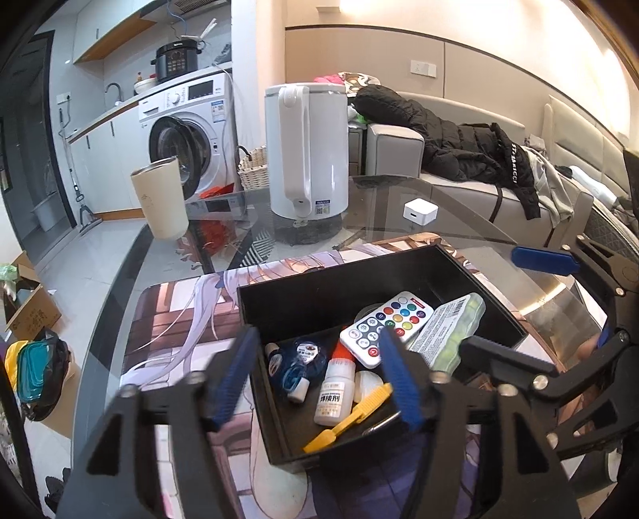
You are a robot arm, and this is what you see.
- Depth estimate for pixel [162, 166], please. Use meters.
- Maybe 0.287 m.
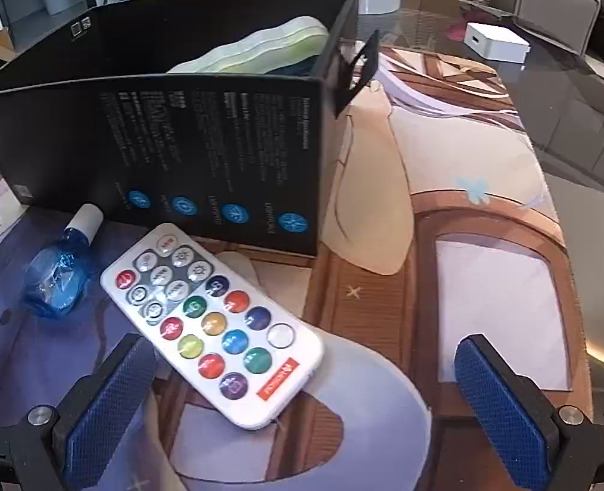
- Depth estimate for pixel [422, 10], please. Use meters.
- Maybe 0.373 m.
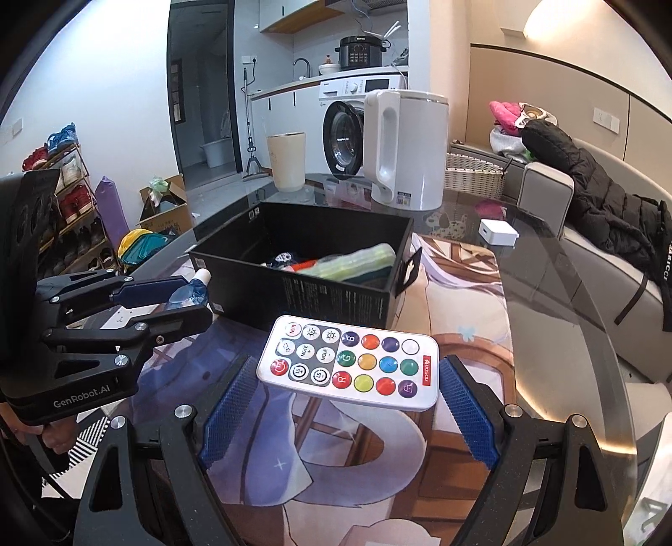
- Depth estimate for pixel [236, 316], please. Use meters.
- Maybe 0.224 m.
